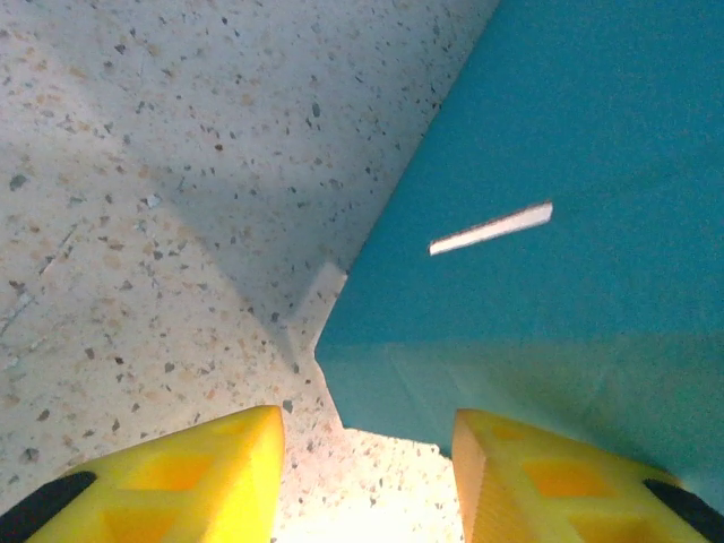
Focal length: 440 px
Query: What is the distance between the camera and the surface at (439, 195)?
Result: 0.139 metres
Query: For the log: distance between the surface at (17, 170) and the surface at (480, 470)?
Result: 0.129 metres
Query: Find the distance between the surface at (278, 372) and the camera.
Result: 0.141 metres
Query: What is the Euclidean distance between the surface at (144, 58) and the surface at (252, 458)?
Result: 0.122 metres
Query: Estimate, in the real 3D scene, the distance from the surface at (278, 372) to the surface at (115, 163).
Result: 0.079 metres
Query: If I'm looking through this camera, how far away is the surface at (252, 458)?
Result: 0.073 metres
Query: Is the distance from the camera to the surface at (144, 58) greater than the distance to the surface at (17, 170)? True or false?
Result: true
